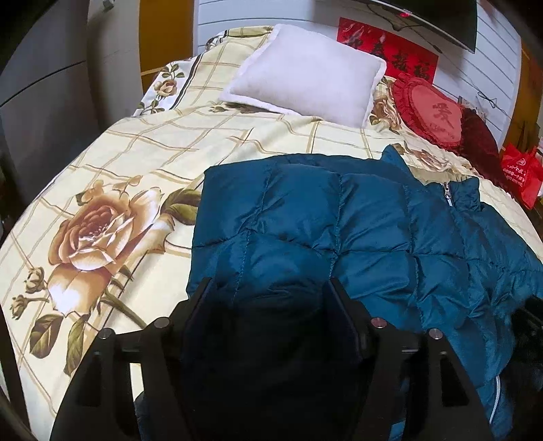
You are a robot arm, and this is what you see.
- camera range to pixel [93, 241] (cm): 16.1
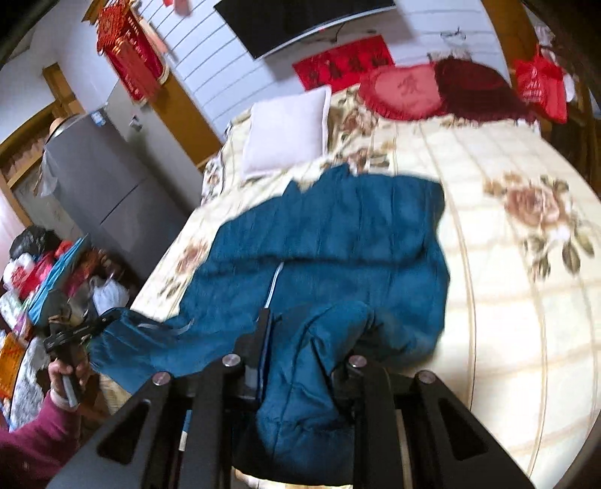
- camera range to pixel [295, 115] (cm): 80.8
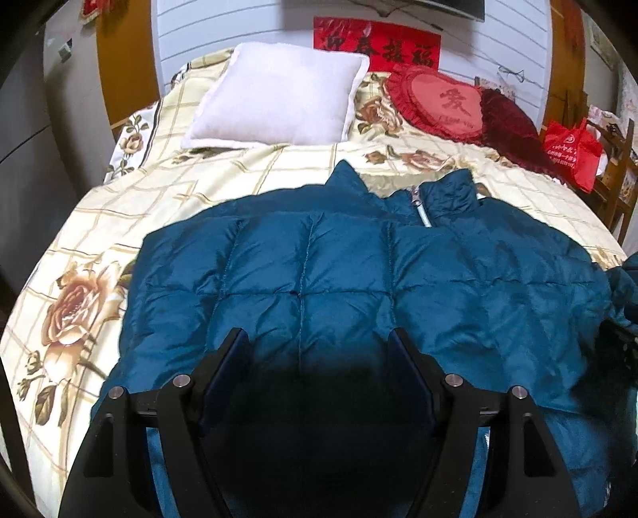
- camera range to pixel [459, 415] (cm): 5.4
